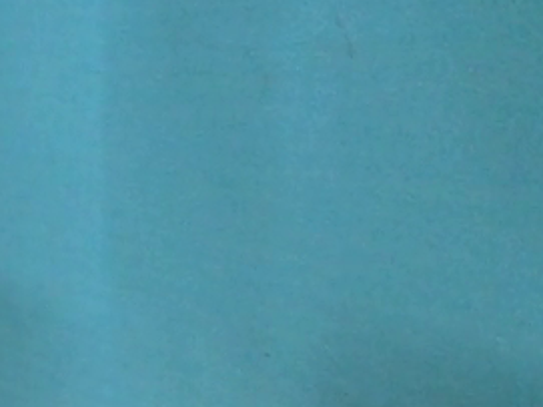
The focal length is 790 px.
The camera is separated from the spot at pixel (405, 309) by 0.101 metres.
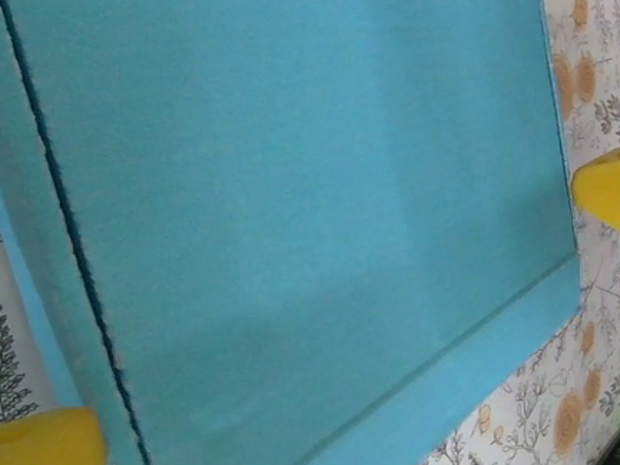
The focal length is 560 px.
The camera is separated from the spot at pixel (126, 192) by 0.094 metres.
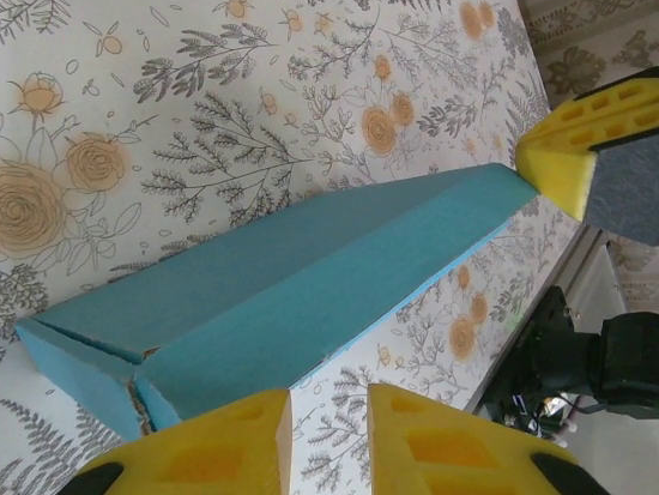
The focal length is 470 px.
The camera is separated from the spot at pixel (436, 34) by 0.446 metres.
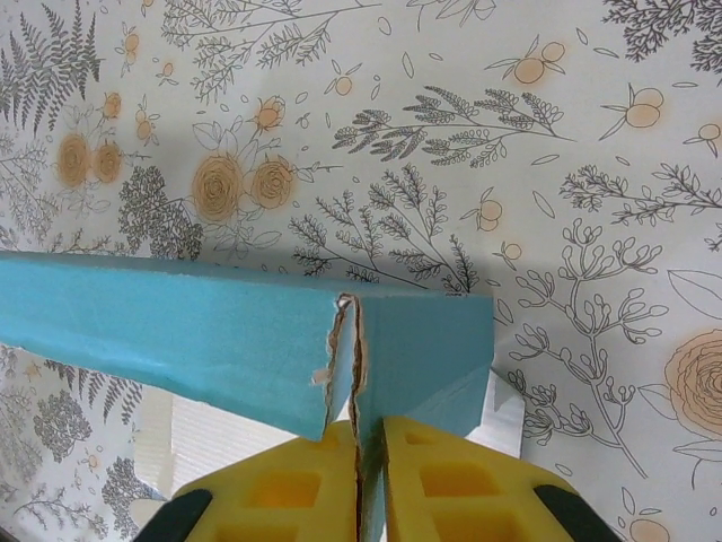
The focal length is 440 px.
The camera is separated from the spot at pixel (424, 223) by 0.206 metres.
